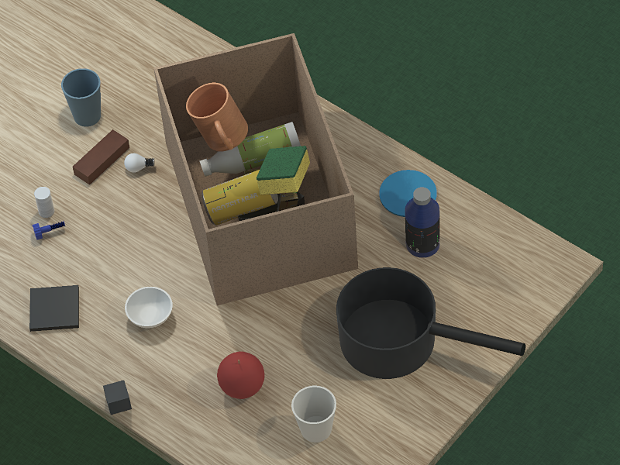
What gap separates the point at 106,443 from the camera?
4.795m

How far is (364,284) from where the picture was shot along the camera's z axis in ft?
13.206

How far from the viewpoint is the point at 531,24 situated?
5403mm

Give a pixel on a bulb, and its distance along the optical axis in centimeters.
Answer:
[137, 162], 424.9 centimeters

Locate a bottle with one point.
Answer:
(251, 151)

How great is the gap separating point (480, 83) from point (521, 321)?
1.362 metres

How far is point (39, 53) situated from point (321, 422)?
1.046 m

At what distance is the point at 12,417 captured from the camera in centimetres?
484.4

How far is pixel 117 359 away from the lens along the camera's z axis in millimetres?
4034

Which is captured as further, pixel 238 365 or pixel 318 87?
pixel 318 87

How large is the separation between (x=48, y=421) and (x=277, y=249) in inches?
40.44

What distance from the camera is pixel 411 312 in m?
4.056

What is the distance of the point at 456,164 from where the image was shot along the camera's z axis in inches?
203.70

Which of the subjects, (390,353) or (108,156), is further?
(108,156)

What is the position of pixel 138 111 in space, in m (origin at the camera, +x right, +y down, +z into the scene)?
(-0.322, -0.226, 4.358)

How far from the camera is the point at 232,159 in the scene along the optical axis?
4.143 meters

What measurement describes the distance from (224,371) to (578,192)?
142.9cm

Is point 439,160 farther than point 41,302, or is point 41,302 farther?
point 439,160

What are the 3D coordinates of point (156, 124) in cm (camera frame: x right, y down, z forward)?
(-28.6, -20.2, 433.8)
